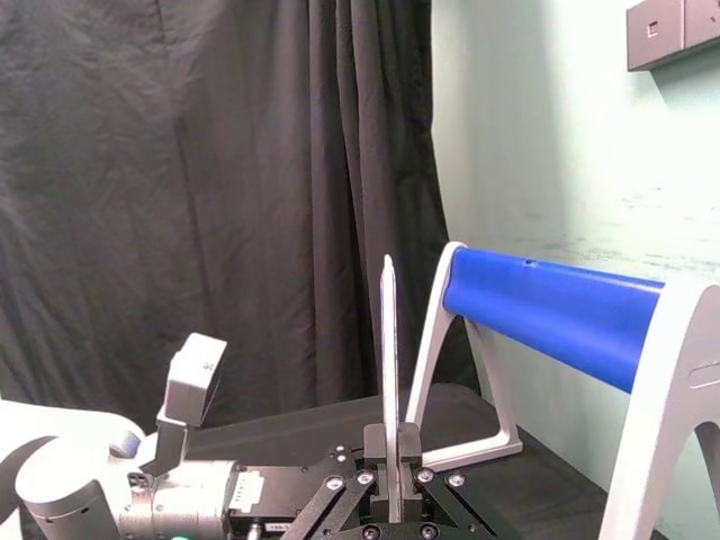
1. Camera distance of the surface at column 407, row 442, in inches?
6.1 inches
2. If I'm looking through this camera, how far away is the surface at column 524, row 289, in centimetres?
37.0 centimetres
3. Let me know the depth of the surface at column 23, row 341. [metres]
1.251 metres
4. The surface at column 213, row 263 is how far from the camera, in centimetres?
119.3 centimetres
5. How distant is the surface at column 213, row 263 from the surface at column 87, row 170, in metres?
0.419 metres
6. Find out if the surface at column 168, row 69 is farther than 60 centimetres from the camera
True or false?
true
